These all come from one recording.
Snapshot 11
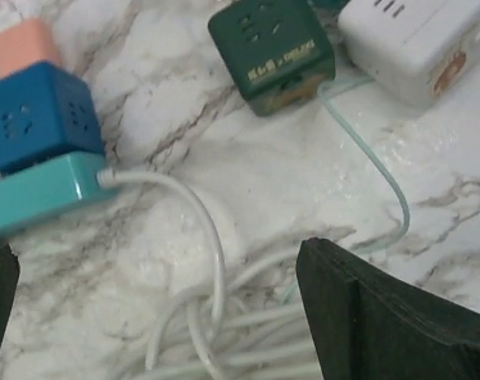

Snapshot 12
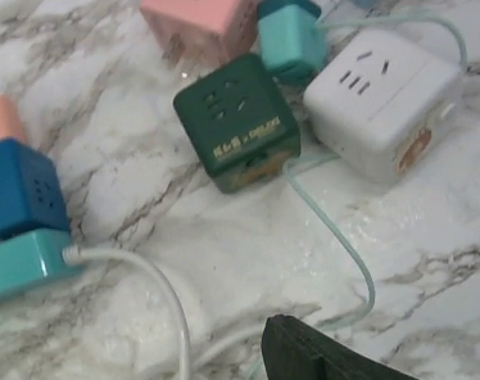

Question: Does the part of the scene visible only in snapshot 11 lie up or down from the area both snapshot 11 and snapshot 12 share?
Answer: down

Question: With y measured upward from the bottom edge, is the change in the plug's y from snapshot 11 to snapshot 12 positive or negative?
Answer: negative

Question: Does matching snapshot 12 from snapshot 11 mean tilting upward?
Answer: yes

